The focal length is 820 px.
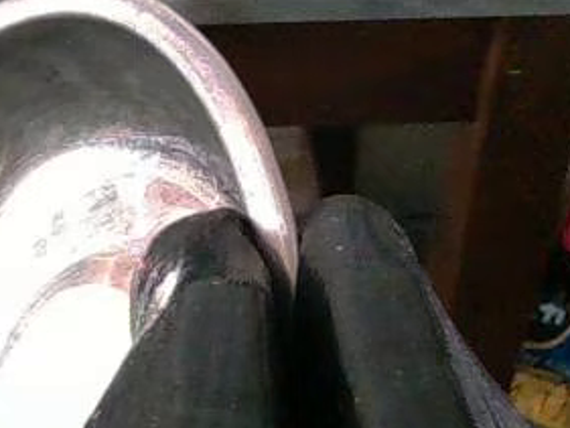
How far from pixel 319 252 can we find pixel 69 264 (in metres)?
0.10

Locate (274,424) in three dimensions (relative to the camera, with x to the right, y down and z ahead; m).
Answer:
(-0.001, 0.016, 0.065)

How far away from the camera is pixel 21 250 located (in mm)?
179

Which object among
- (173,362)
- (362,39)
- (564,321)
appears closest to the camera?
(173,362)

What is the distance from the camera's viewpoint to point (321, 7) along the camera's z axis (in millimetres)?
420

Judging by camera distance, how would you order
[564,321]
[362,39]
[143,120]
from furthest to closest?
[564,321], [362,39], [143,120]

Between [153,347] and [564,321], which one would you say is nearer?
[153,347]

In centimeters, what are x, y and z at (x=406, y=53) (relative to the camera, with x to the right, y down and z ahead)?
(6.6, -8.7, 45.4)

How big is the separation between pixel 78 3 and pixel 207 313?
76 mm

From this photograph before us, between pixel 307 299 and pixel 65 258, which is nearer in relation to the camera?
pixel 307 299

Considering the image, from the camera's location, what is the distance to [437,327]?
74 millimetres

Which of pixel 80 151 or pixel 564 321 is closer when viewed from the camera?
pixel 80 151

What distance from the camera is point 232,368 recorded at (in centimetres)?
6.6

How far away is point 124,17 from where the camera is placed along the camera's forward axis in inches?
4.74

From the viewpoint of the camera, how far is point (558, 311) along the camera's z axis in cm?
93.0

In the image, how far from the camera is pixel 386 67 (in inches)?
18.11

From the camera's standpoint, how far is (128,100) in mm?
151

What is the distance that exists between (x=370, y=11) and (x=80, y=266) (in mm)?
294

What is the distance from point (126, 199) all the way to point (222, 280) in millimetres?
89

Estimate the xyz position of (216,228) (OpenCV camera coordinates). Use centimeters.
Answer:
(-0.7, 0.2, 8.9)

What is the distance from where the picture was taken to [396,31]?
1.446 ft

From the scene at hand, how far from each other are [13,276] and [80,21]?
0.07 metres

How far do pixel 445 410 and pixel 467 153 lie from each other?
461 millimetres
